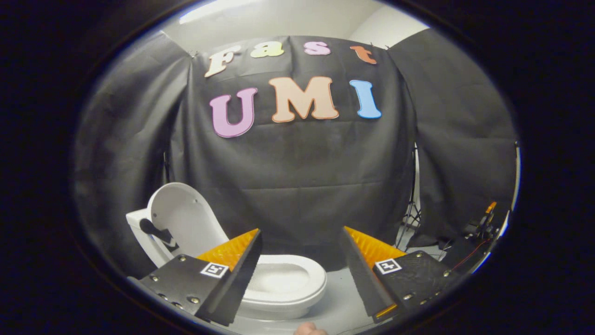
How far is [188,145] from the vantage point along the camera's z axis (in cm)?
74.2

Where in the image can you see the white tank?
(139, 228)

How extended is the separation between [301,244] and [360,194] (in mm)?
471

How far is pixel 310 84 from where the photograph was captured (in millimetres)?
730

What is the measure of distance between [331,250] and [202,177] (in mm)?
911

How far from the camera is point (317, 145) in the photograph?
771 mm

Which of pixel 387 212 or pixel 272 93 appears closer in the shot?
pixel 272 93

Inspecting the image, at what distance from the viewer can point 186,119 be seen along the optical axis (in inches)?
28.50

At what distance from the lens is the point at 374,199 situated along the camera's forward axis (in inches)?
30.64

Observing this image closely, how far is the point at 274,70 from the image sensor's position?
2.356 feet

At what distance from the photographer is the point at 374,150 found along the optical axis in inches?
29.95

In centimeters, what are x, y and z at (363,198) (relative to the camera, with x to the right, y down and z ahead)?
(33.6, 15.8, 77.3)

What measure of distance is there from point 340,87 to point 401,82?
1.891 ft

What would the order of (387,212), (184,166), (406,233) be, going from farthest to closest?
(406,233) → (387,212) → (184,166)

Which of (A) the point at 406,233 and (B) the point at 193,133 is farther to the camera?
(A) the point at 406,233

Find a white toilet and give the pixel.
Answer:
(297,291)

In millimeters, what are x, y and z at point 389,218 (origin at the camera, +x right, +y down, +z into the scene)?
(574, 337, 841)

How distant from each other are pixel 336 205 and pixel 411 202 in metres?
0.609

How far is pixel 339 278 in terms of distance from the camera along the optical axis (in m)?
0.686
